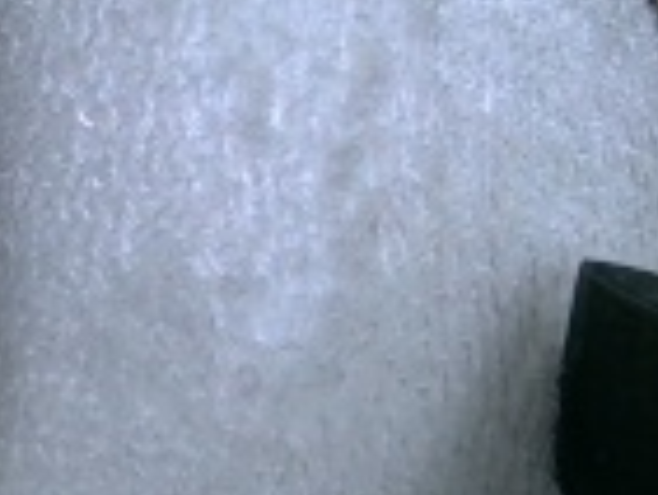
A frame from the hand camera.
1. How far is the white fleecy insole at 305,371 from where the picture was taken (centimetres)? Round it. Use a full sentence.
From the viewpoint of this photo, the white fleecy insole at 305,371 is 10 cm away.
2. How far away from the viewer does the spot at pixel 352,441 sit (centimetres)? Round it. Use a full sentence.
The depth of the spot at pixel 352,441 is 10 cm.
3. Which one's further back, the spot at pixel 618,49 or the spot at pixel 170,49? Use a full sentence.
Given the spot at pixel 618,49 and the spot at pixel 170,49, the farther one from the lens is the spot at pixel 618,49.
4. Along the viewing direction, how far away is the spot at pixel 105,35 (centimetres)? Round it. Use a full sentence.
The spot at pixel 105,35 has a depth from the camera of 11 cm.
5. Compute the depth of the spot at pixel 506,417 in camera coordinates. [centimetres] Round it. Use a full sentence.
Relative to the camera, the spot at pixel 506,417 sits at a depth of 9 cm.
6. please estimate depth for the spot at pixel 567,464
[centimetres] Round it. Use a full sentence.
The camera sees the spot at pixel 567,464 at a depth of 10 cm.
